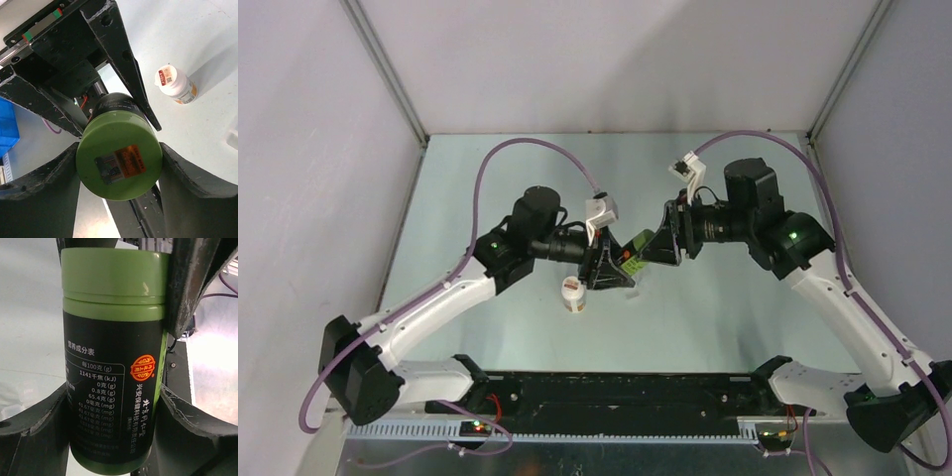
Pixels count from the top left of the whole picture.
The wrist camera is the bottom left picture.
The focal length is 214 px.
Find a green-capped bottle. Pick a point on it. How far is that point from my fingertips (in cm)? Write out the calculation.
Where the fingertips would meet: at (114, 384), depth ≈ 14.9 cm
Green-capped bottle: at (113, 362), depth ≈ 8.4 cm
Ahead = object depth − fingertip depth = 8.4 − 14.9 = -6.5 cm
Right of the fingertips ≈ 0.0 cm
Down from the fingertips ≈ -1.7 cm
Total distance = √(ahead² + right² + down²) = √((-6.5)² + 0.0² + (-1.7)²) = 6.7 cm
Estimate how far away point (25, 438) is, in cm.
6.3
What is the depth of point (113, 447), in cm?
10.1
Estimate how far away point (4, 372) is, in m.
0.364
